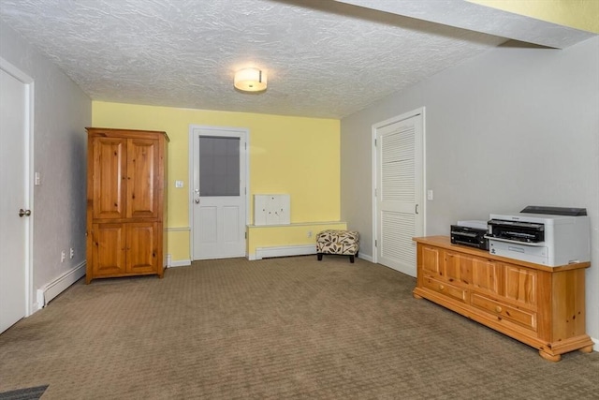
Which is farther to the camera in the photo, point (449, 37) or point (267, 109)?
point (267, 109)

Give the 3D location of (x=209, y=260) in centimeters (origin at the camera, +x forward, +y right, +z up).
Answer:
(497, -143, -96)

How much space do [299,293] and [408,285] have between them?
4.17 feet

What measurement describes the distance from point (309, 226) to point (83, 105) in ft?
12.0

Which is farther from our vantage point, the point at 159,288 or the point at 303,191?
the point at 303,191

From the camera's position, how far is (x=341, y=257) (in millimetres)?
5133

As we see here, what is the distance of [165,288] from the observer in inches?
139

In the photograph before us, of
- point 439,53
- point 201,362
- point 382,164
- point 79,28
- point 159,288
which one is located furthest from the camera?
point 382,164

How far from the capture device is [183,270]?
4.42m

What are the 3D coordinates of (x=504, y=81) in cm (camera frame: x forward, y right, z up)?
(281, 183, 105)

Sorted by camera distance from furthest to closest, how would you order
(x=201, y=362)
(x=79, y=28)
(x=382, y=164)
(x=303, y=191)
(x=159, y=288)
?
(x=303, y=191) > (x=382, y=164) > (x=159, y=288) > (x=79, y=28) > (x=201, y=362)

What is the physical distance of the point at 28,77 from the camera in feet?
8.95

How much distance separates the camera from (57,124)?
3348mm

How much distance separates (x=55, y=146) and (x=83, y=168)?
934mm

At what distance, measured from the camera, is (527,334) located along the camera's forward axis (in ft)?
7.04

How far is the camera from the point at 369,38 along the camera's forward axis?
8.83 feet

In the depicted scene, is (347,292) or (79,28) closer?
(79,28)

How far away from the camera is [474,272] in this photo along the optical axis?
256cm

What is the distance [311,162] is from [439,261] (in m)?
3.20

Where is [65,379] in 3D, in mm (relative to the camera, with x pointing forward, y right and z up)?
(1810, -1347, -1033)

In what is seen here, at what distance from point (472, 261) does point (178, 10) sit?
2.97 metres

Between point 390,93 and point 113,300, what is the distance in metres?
4.06

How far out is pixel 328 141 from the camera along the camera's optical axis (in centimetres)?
574
